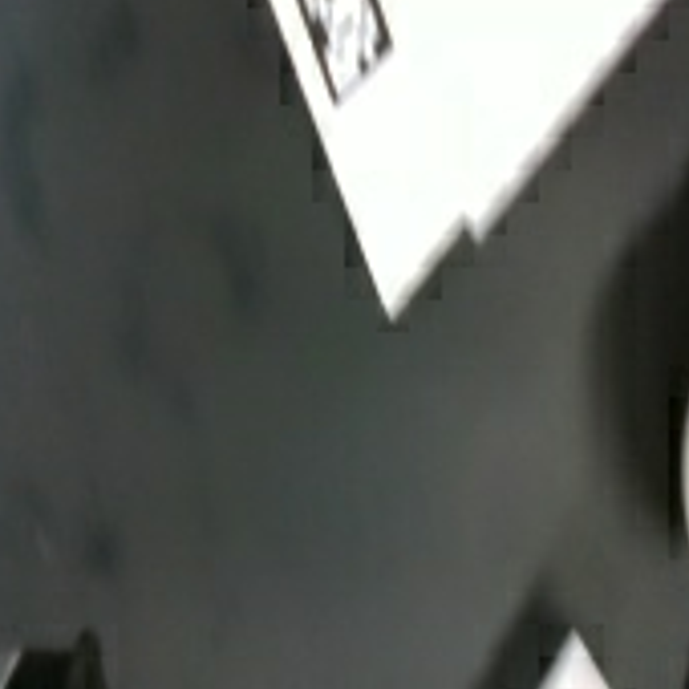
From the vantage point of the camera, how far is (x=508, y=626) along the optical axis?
0.205 metres

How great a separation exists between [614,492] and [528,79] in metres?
0.080

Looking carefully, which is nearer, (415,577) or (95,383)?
(95,383)

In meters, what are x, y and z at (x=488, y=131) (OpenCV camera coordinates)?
(0.041, -0.034, 0.184)

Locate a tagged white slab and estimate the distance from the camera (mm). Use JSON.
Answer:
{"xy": [419, 95], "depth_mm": 179}

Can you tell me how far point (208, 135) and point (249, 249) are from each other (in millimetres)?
20

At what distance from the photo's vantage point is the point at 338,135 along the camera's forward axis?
0.177 m

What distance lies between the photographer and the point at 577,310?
0.195 metres

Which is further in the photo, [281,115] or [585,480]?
[585,480]

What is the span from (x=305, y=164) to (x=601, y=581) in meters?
0.123

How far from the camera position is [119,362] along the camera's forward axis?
6.95 inches

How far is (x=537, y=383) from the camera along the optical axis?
19.6 centimetres

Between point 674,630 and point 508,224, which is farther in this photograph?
point 674,630

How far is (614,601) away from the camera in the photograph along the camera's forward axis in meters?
0.210

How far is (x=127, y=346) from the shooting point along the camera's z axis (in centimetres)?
17.6

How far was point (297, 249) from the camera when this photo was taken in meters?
0.180

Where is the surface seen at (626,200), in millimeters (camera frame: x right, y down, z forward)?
(85, -24, 192)

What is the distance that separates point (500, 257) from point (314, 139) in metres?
0.059
